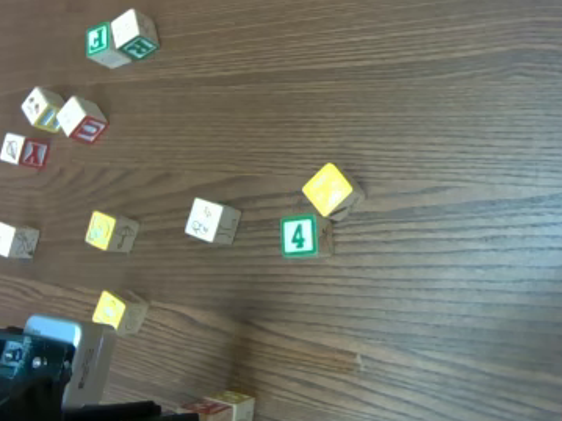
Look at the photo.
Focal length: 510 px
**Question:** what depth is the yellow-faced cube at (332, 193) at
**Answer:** 14.5 inches.

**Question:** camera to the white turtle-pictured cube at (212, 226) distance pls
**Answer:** 16.1 inches.

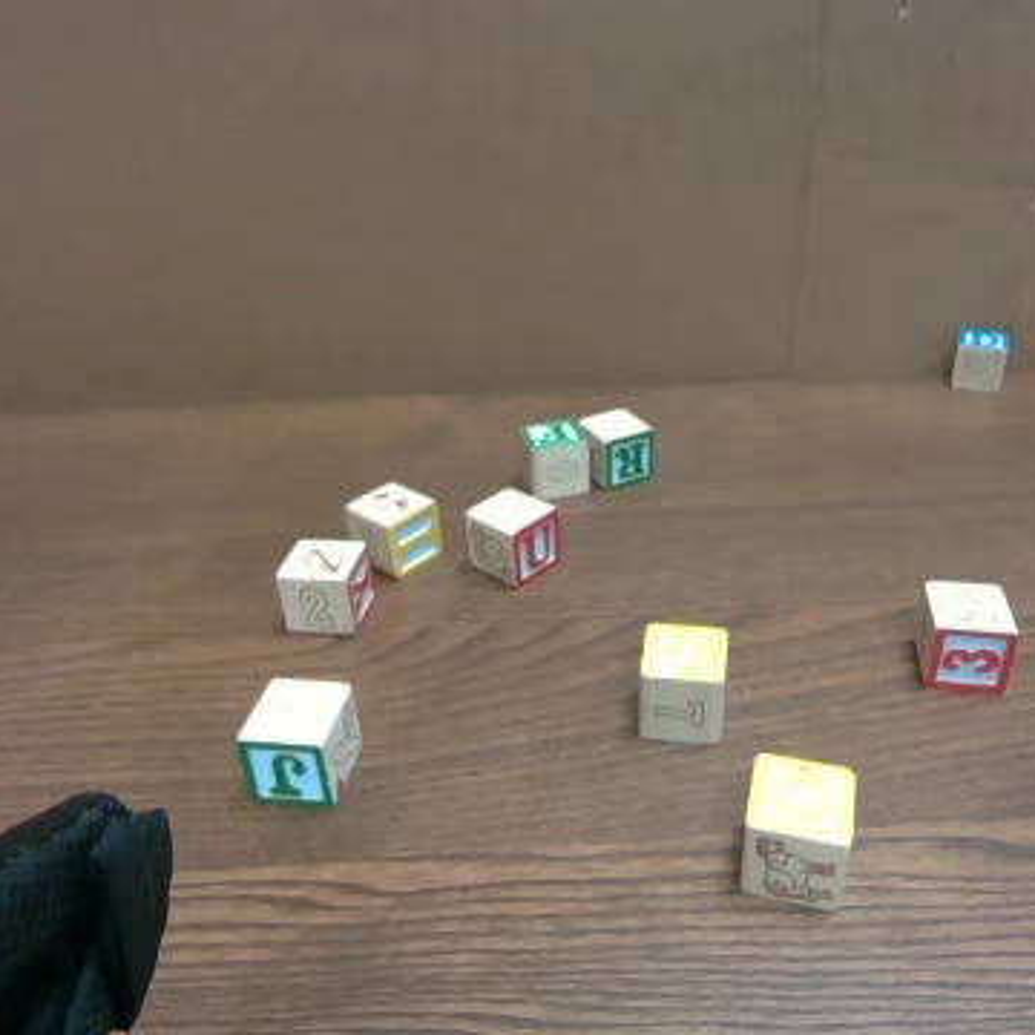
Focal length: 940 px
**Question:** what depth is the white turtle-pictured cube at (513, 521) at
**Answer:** 16.4 inches.

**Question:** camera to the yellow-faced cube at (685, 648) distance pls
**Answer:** 13.3 inches.

